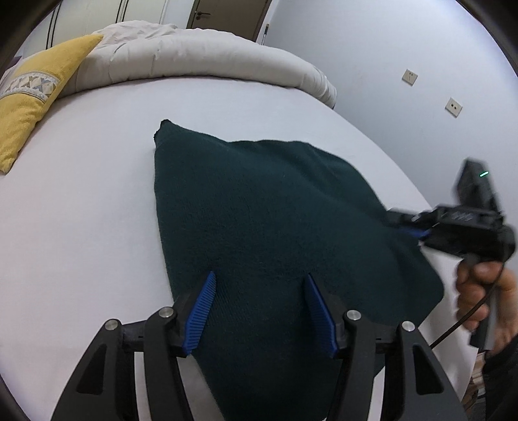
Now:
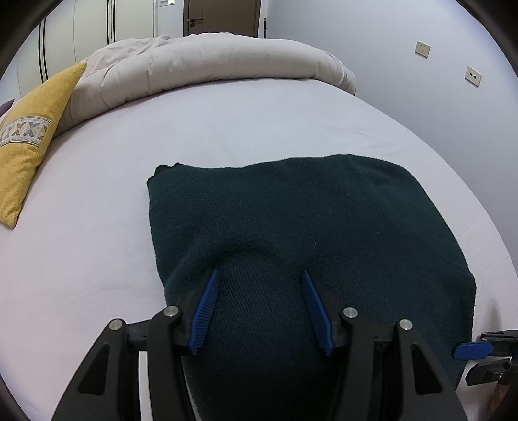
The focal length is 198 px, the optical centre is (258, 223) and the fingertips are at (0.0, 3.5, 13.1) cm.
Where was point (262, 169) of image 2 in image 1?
[242, 144]
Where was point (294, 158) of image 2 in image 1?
[266, 140]
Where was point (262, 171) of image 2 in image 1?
[242, 146]
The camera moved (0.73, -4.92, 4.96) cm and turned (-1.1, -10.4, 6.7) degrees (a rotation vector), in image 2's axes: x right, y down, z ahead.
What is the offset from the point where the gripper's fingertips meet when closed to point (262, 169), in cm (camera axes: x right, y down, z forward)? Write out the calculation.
In image 1: (242, 144)
Lens distortion: too large to triangulate
Estimated depth: about 16.8 cm
Right of the camera = (x - centre x) * depth / focal length = (262 - 258) * 16.8 / 198 = 0.3 cm
Down from the camera = (y - centre y) * depth / focal length = (169 - 223) * 16.8 / 198 = -4.6 cm
Offset = (right, down, depth) - fingertips = (0.3, -4.6, 16.8) - (0.0, 3.5, 13.1) = (0.3, -8.1, 3.7) cm
Would the fingertips close on that exact spot? no
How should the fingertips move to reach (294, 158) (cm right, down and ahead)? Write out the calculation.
In image 1: (266, 140)
Lens distortion: too large to triangulate
Estimated depth: about 17.7 cm
Right of the camera: about 3.3 cm
Down from the camera: about -6.1 cm
Offset = (right, down, depth) - fingertips = (3.3, -6.1, 17.7) - (0.0, 3.5, 13.1) = (3.3, -9.6, 4.6) cm
Would the fingertips close on that exact spot? no
